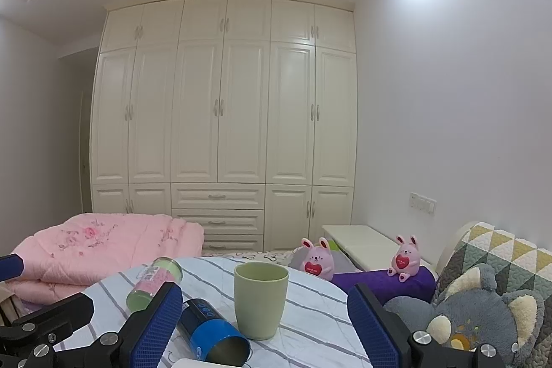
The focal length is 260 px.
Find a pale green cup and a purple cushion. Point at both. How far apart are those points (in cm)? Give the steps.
Pale green cup: at (260, 286), depth ≈ 33.1 cm
Purple cushion: at (386, 286), depth ≈ 80.3 cm
Difference across the image ≈ 45.0 cm
Depth difference = 80.3 − 33.1 = 47.2 cm
Total distance = √(difference across the image² + depth difference²) = √(45.0² + 47.2²) = 65.2 cm
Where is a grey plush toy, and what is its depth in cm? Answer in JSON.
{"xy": [468, 317], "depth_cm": 51.9}
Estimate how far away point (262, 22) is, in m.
1.785
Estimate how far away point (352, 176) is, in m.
2.187
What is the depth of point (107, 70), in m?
1.757
